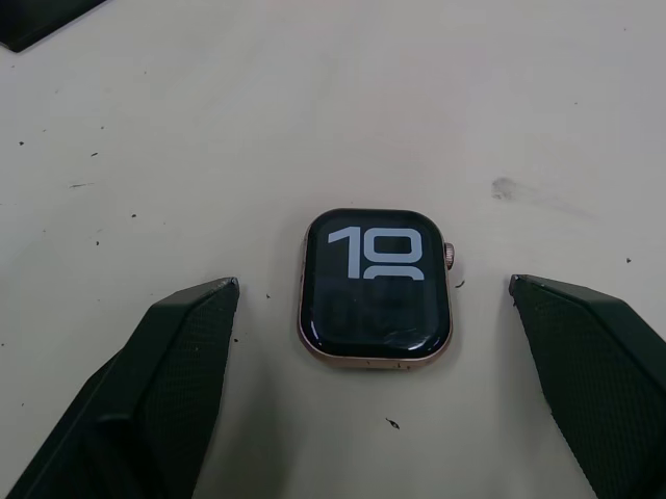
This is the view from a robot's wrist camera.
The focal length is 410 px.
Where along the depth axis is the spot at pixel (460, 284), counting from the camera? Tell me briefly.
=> The camera is 0.106 m from the spot at pixel (460, 284).
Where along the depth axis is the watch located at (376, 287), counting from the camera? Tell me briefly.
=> The camera is 0.095 m from the watch located at (376, 287).
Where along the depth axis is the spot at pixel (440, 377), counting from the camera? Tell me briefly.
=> The camera is 0.093 m from the spot at pixel (440, 377).
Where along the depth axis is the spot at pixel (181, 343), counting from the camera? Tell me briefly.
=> The camera is 0.069 m from the spot at pixel (181, 343).
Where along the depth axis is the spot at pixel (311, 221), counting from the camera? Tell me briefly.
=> The camera is 0.117 m from the spot at pixel (311, 221).
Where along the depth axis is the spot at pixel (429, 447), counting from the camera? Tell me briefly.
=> The camera is 0.086 m from the spot at pixel (429, 447).
